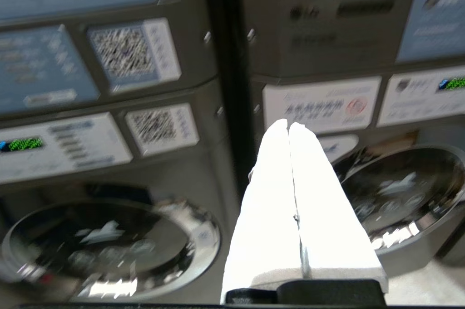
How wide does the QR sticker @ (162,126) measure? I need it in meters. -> 0.102 metres
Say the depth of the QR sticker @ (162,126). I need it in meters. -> 0.497 metres
